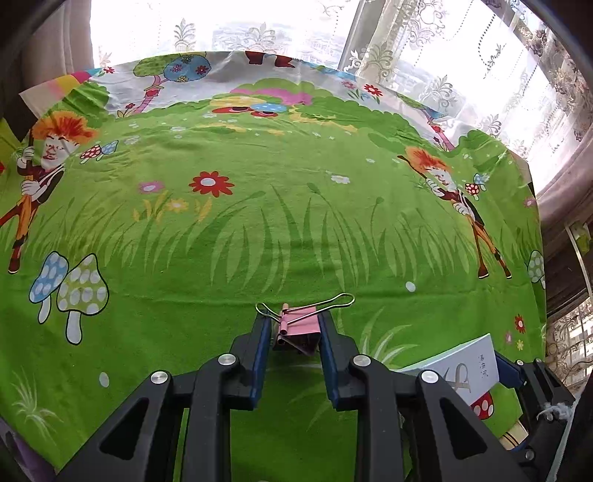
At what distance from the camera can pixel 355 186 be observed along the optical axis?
220mm

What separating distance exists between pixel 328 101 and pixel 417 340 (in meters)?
0.396

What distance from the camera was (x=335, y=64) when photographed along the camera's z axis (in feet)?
1.343

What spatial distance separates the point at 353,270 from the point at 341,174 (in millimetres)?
115

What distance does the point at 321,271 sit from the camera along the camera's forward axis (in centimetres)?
15.9

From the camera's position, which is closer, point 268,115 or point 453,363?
point 453,363

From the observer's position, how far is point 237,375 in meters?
0.072

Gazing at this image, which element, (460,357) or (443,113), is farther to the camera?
(443,113)

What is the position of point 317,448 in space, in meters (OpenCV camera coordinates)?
(0.015, 0.111, 0.097)

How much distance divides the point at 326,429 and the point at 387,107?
525 millimetres

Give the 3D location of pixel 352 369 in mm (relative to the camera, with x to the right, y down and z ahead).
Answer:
(21, 40, 72)

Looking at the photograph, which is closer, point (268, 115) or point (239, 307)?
point (239, 307)

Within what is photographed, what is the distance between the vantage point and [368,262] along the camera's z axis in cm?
17.2

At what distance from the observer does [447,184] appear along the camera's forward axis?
0.288 m

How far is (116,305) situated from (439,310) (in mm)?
245

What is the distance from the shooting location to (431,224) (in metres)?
0.218

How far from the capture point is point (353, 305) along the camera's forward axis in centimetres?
15.0
